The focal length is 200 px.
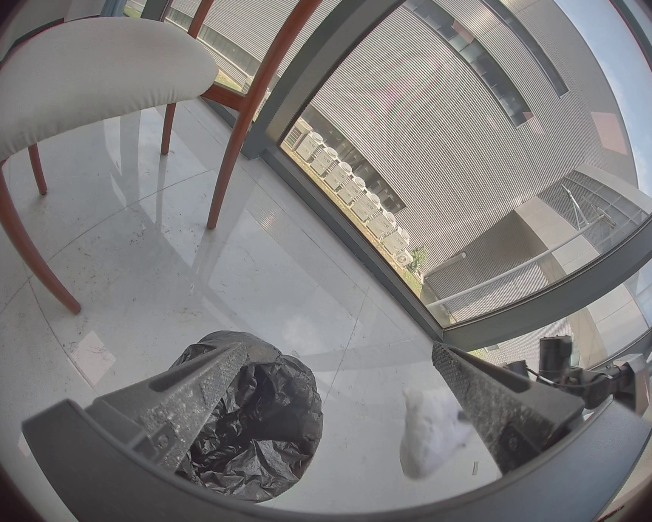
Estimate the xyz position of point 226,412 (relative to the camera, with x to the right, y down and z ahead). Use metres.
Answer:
(-0.138, 0.211, 0.217)

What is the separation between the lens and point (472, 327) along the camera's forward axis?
92.9 cm

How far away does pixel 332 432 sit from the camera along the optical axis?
50.3 centimetres

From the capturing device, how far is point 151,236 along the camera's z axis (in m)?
0.433

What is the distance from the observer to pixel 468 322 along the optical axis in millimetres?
965

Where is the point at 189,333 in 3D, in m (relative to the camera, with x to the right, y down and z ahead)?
(-0.321, 0.172, 0.395)

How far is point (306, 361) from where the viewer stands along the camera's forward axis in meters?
0.579

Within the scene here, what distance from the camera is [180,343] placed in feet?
1.216

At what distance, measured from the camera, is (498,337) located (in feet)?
2.528

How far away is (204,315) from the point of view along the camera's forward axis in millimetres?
448

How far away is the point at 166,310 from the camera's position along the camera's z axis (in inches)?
15.02
